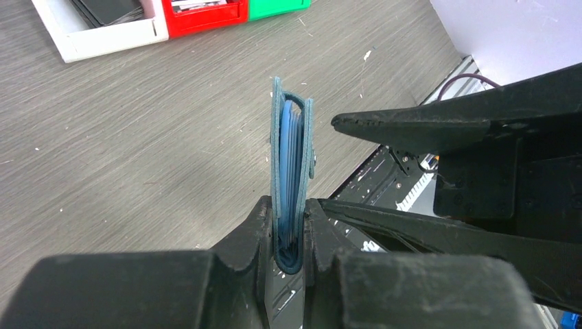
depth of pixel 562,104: 11 cm
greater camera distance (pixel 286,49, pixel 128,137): pixel 286,49
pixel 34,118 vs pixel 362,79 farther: pixel 362,79
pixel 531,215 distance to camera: 13 cm
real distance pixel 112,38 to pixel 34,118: 12 cm
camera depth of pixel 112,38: 34 cm
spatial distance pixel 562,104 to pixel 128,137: 40 cm
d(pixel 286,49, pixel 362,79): 17 cm
